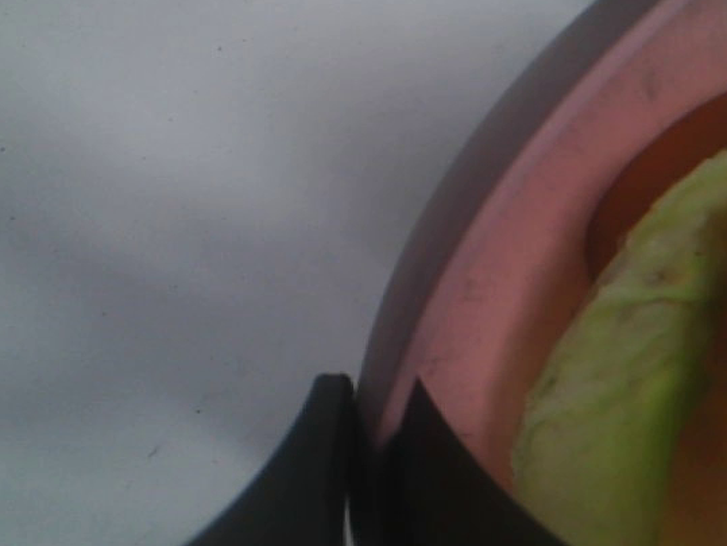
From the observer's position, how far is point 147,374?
0.809 ft

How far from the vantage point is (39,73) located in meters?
0.193

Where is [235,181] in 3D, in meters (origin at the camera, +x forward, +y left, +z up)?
(0.227, 0.043, 0.031)

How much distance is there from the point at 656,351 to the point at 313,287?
157mm

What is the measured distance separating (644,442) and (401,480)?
2.19 inches

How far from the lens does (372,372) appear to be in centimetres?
10.5

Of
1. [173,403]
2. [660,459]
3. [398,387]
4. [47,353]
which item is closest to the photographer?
[398,387]

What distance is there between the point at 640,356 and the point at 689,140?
37mm

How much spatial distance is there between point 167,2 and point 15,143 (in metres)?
0.061

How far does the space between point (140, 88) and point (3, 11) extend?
0.040 m

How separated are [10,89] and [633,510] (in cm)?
18.9

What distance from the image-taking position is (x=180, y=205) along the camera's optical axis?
22.4 centimetres

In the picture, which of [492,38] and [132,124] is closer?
[132,124]

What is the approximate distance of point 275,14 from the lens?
210mm

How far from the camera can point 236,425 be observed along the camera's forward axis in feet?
0.893

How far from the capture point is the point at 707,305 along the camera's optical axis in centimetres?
11.6

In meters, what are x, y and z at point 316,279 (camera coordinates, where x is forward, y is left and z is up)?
(0.256, 0.018, -0.003)

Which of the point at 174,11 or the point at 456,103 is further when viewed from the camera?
the point at 456,103

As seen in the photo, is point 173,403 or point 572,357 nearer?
point 572,357

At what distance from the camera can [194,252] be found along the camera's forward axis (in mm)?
233

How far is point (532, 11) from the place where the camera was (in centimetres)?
24.4

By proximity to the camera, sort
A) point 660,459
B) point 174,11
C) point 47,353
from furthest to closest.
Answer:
1. point 47,353
2. point 174,11
3. point 660,459

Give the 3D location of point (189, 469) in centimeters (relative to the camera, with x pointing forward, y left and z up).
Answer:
(27.2, 6.9, -7.8)
